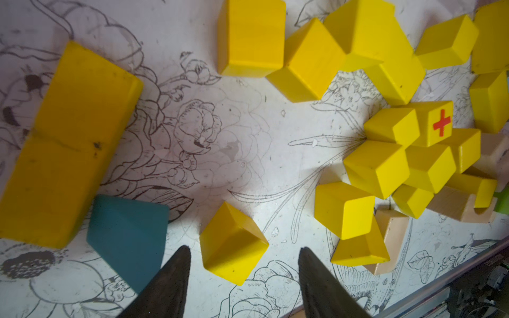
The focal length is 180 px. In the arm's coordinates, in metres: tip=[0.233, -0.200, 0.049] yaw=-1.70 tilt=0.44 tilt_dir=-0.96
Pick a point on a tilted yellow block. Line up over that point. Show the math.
Tilted yellow block: at (234, 244)
Going straight down, the gripper lands at: (240, 244)
Gap right in the image ~ -0.003 m
Gap up in the image ~ 0.000 m
Image right, in the arm's axes = (cos(yaw), sin(yaw)) = (cos(-1.70), sin(-1.70)) = (-0.129, -0.992)
Image up, in the arm's axes = (-sin(yaw), cos(yaw)) = (0.992, -0.129)
Move = gap right * image right + gap up * image up = -0.003 * (-0.129, -0.992) + 0.000 * (0.992, -0.129) = (0.000, 0.003) m
Target = tip + move = (0.233, -0.200) + (0.000, 0.003) = (0.233, -0.197) m
Length of the move = sqrt(0.000**2 + 0.003**2) = 0.003 m
Lined up to begin with (within 0.02 m)? 0.003 < 0.02, so yes
